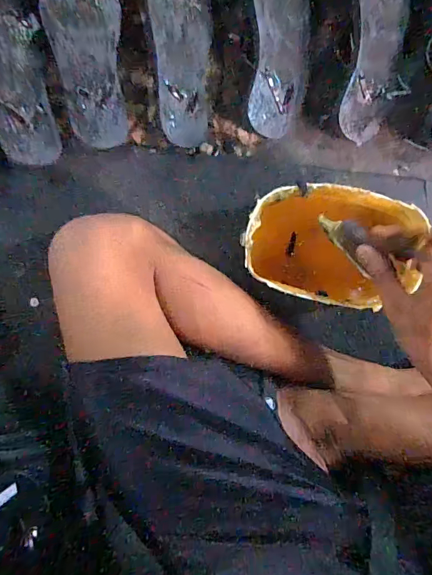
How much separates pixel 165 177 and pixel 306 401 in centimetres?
33.4

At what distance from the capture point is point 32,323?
0.542 meters

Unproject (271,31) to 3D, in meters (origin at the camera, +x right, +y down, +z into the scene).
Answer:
(0.071, -0.324, 0.463)

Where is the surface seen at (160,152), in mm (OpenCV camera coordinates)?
(-75, -185, 517)

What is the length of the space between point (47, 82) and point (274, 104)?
299 millimetres

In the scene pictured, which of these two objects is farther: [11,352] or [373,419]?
[11,352]

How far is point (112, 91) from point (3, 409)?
422 mm

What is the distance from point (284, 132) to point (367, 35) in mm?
151

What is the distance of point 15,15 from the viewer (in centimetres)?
49.4

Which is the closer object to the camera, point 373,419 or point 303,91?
point 373,419

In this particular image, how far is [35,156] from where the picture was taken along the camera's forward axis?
0.499m

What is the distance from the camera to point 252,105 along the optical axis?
1.554ft

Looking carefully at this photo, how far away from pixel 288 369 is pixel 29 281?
363 mm

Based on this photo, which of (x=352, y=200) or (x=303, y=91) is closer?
(x=352, y=200)

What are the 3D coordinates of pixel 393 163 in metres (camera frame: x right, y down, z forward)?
(0.240, -0.169, 0.502)

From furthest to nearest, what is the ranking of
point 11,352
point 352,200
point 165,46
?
1. point 11,352
2. point 165,46
3. point 352,200

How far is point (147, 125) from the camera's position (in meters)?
0.513

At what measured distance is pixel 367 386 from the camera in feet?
1.495

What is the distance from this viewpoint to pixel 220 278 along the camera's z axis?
0.456 m

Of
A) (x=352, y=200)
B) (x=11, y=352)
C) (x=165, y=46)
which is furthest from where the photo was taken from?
(x=11, y=352)

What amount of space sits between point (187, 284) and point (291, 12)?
14.86 inches

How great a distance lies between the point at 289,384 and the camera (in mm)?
459

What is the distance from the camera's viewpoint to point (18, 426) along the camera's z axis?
497mm
